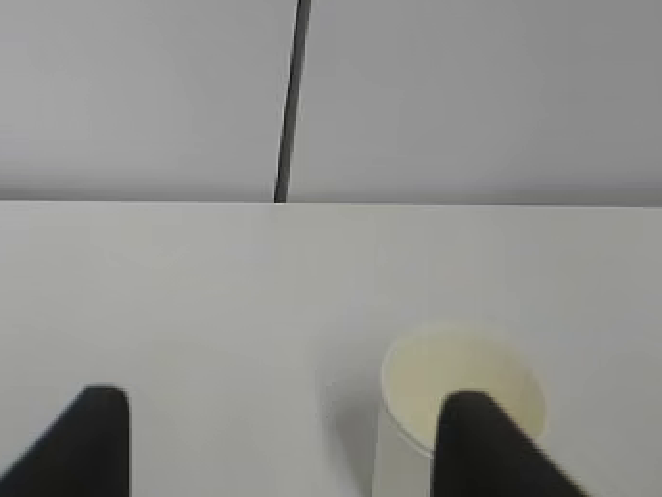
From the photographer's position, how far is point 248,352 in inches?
20.35

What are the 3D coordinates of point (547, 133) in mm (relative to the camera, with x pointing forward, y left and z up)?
(647, -147, 79)

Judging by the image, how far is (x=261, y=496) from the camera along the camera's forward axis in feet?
1.47

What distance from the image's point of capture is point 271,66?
22.38 inches

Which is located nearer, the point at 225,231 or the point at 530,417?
the point at 530,417

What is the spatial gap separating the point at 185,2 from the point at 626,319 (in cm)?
32.0

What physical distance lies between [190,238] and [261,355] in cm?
10.7

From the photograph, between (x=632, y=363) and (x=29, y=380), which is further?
(x=632, y=363)

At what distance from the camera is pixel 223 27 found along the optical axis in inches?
21.61

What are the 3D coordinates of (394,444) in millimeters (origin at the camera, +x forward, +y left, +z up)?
(389, -25, -78)

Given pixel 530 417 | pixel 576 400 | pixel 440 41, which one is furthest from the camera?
pixel 440 41

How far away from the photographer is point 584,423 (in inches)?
20.07

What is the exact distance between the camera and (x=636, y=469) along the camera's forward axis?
490mm

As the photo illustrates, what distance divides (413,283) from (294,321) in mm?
84

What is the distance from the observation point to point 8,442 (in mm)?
451

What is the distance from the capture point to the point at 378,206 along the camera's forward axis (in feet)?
2.09

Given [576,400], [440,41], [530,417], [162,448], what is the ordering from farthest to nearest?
[440,41] > [576,400] > [162,448] > [530,417]

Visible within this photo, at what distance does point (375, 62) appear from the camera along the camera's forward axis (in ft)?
1.91

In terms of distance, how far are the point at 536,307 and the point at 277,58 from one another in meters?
0.22

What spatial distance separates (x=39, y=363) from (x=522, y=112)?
34.8 cm

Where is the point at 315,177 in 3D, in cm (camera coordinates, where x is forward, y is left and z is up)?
(63.3, 1.0, 4.8)

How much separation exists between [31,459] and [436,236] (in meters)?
0.53

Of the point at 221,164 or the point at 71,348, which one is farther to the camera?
the point at 221,164
